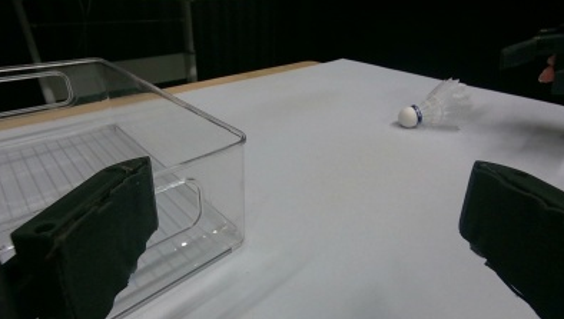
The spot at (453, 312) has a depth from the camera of 17.2 cm.
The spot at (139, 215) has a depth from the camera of 7.9 cm.
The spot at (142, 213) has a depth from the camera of 8.0 cm.
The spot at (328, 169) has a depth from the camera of 30.0 cm.
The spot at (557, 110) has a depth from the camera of 47.0 cm.
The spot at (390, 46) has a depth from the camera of 110.8 cm.
